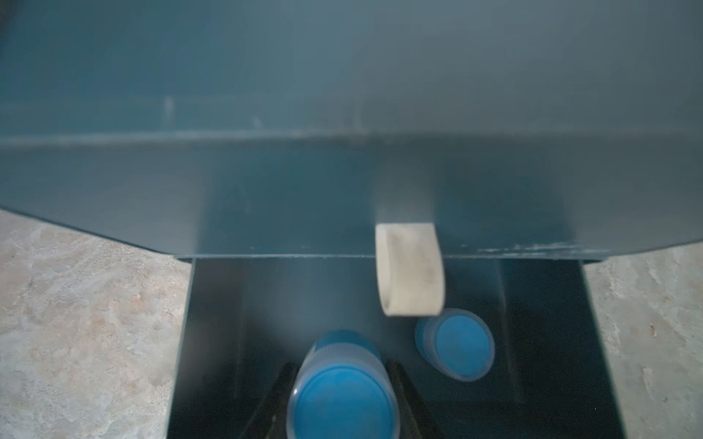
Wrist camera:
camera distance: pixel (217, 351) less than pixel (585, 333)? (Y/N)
N

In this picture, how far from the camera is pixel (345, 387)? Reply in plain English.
Approximately 2.9 inches.

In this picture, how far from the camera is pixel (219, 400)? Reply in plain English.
Approximately 5.6 inches.

